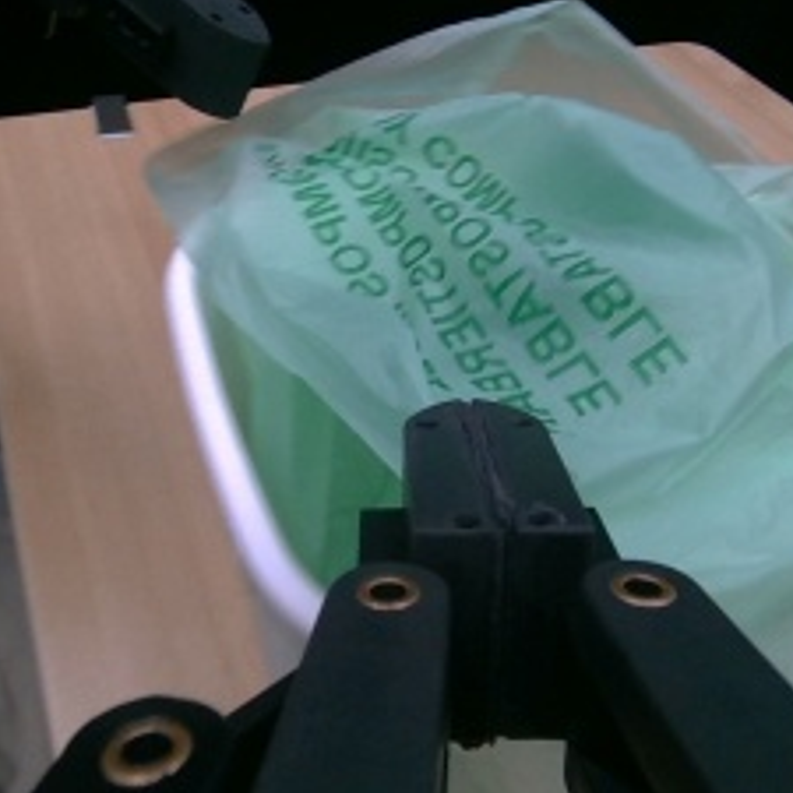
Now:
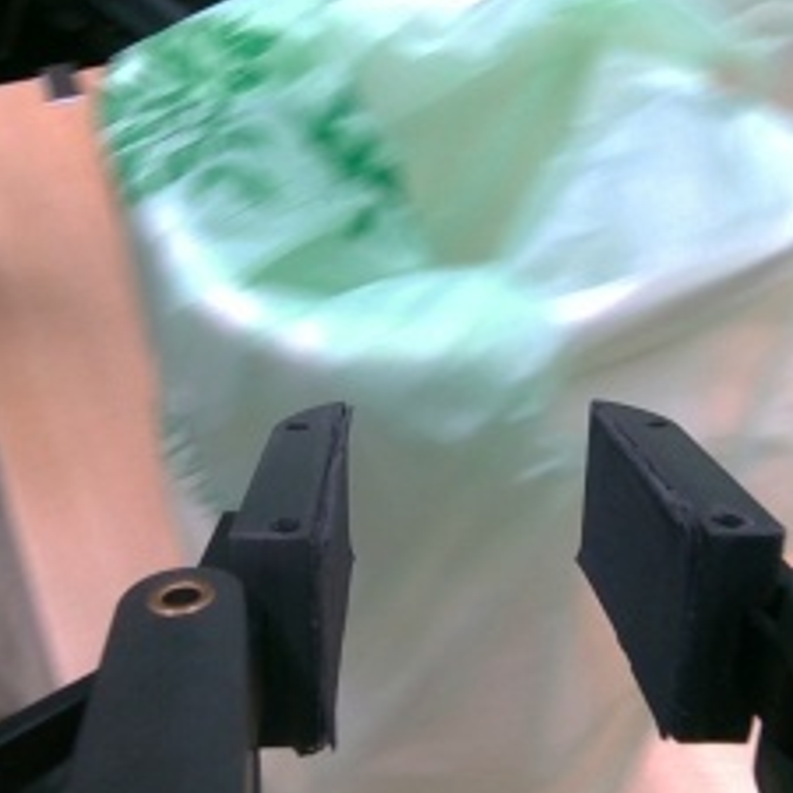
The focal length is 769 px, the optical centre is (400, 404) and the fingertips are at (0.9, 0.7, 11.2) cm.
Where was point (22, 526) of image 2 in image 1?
[35, 615]
